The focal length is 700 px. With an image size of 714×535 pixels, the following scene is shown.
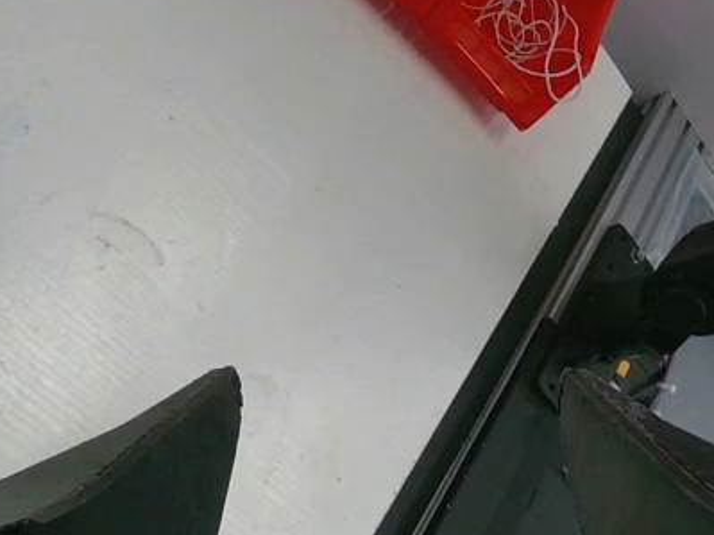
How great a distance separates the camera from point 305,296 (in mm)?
438

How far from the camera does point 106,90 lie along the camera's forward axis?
396 millimetres

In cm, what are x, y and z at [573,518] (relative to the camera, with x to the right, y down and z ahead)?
(16.6, 19.2, 51.9)

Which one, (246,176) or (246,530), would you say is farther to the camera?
(246,176)

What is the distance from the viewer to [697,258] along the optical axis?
1.538ft

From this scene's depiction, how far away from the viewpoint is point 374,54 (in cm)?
51.4

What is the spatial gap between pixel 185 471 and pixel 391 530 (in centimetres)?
35.3

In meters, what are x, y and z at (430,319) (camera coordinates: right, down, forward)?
(0.052, 0.037, 0.491)

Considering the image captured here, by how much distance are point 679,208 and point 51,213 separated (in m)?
0.592

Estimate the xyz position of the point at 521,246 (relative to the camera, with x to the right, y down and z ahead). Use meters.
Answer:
(0.133, -0.017, 0.560)

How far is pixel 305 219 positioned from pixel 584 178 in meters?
0.306

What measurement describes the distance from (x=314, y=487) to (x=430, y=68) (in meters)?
0.322

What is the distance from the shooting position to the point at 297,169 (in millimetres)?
455

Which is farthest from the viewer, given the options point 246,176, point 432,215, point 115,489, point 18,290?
point 432,215

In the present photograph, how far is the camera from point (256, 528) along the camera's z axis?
38.8 centimetres

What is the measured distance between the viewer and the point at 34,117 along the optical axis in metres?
0.372

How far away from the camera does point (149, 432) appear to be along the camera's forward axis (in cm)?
10.6

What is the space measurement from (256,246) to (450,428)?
18.5cm

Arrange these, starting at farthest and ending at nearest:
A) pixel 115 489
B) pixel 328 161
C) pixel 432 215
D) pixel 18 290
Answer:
pixel 432 215, pixel 328 161, pixel 18 290, pixel 115 489

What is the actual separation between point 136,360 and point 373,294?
160mm

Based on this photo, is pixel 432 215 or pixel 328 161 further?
pixel 432 215

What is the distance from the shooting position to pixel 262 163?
0.442 m

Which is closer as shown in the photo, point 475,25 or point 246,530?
point 246,530
